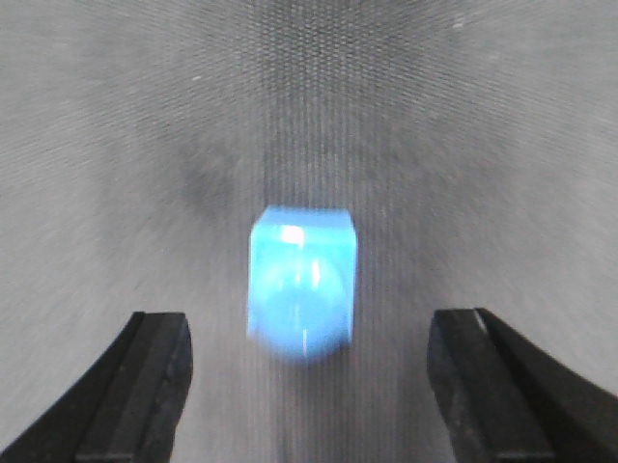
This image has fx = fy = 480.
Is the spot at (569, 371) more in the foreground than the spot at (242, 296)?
yes
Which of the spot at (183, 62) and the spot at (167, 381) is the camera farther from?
the spot at (183, 62)
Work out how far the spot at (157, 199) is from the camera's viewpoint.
16.4 cm
